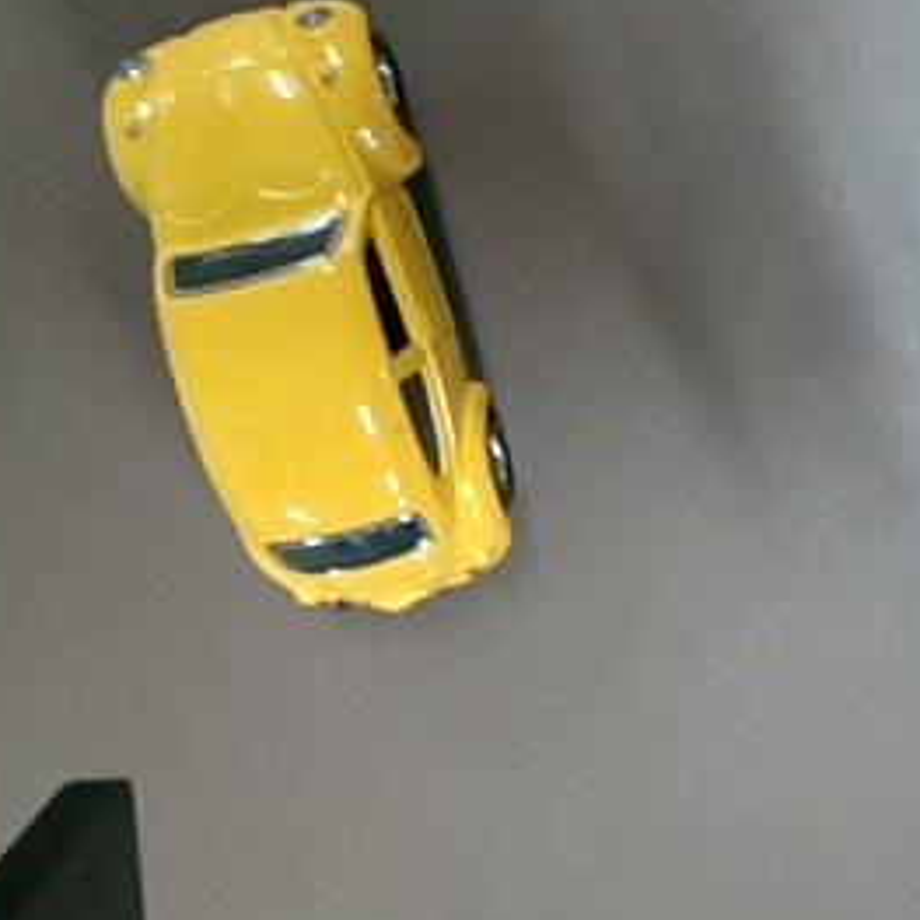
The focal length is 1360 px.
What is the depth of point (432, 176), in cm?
23.4
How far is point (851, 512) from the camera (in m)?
0.241
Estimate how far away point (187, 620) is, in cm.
25.4
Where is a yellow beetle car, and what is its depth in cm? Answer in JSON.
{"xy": [260, 145], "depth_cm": 20.8}
